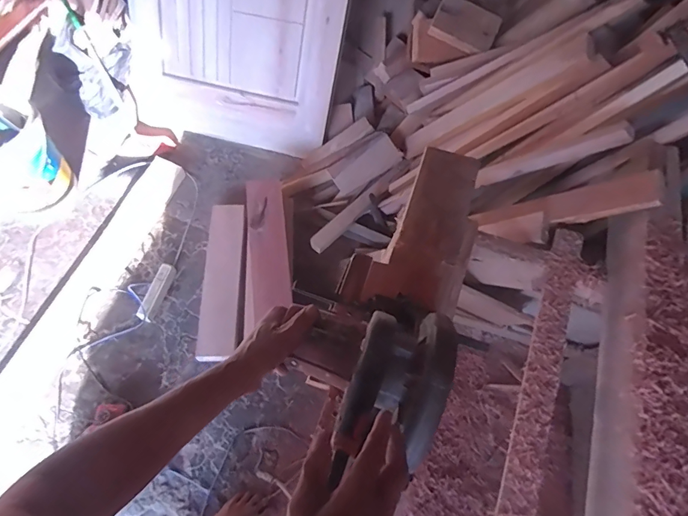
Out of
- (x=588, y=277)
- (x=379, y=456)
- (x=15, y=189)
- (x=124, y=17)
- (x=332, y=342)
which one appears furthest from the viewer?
(x=124, y=17)

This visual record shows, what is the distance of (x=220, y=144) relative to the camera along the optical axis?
1686 millimetres

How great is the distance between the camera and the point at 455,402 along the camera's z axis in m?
1.34

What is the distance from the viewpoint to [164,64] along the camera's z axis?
60.49 inches

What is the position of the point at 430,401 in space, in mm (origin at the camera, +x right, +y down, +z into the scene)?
(93, 158, 472)

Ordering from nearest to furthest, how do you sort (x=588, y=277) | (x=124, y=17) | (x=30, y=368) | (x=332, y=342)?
(x=332, y=342)
(x=588, y=277)
(x=30, y=368)
(x=124, y=17)

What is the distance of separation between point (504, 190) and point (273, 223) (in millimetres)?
692

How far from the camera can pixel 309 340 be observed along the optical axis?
0.54 meters

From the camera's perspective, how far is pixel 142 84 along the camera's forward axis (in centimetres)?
163.3

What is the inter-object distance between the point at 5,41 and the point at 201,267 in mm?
1252

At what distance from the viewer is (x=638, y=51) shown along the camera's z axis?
3.335 feet

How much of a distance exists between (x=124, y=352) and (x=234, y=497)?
569 mm

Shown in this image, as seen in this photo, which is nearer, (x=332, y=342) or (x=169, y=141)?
(x=332, y=342)

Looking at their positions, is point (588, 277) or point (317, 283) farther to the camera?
point (317, 283)

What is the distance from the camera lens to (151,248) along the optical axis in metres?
1.45

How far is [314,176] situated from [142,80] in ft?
2.74

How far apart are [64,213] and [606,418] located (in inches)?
69.21

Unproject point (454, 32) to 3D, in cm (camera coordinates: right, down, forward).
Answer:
(38.2, -79.8, 152.4)

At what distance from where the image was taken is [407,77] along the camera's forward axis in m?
1.61

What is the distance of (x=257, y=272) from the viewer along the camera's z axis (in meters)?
1.32

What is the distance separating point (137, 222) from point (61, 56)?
0.74 metres

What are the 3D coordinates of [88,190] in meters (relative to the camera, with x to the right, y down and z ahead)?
(-0.990, -0.262, 1.512)
